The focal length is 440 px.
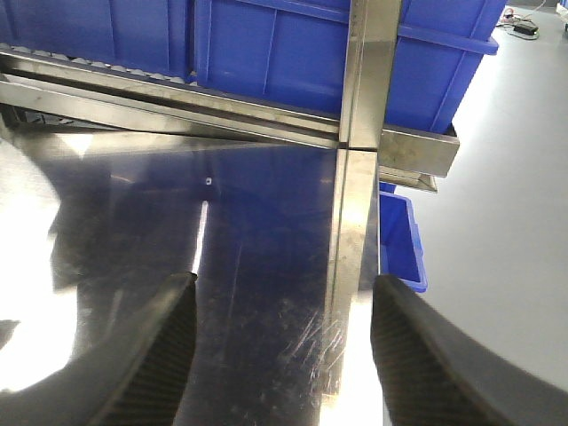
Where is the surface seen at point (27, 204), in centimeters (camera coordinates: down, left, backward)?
(0.7, 32.5, -56.0)

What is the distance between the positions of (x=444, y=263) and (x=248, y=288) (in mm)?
1225

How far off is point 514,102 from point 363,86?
2.32 metres

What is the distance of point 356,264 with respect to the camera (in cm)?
47.2

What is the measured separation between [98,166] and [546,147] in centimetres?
213.7

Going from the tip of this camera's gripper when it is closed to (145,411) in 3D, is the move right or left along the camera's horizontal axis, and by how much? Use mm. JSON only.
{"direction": "left", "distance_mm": 25}

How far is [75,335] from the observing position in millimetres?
402

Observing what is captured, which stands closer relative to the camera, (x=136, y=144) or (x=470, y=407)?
(x=470, y=407)

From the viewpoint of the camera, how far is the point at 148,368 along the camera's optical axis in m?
0.08

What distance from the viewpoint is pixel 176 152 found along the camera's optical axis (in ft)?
2.21

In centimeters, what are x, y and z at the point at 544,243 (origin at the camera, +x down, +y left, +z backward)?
(15.8, -92.6, -158.6)

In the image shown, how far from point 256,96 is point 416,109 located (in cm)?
27.0

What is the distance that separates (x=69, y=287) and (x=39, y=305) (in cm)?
3.1

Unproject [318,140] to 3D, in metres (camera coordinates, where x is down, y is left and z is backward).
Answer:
(-0.094, -0.054, -0.708)

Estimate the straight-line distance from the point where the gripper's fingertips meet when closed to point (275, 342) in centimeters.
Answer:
29.1

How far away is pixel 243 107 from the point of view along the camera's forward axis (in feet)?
2.38

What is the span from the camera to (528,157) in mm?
2055

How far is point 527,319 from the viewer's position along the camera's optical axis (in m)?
1.34

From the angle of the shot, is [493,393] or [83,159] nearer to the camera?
[493,393]

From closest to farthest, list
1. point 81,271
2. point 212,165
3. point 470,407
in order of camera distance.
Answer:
point 470,407 → point 81,271 → point 212,165

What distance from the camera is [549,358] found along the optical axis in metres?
1.24

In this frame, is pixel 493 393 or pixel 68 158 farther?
pixel 68 158

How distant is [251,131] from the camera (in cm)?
71.0

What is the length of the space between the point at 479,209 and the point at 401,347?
179.6cm

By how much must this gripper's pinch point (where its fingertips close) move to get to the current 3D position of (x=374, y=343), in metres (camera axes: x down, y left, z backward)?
(0.007, -0.023, 0.006)

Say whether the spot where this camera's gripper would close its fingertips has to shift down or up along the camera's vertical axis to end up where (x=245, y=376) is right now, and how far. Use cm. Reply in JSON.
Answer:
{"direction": "down", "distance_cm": 11.8}

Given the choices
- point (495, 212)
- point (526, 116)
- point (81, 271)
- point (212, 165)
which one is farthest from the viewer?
point (526, 116)
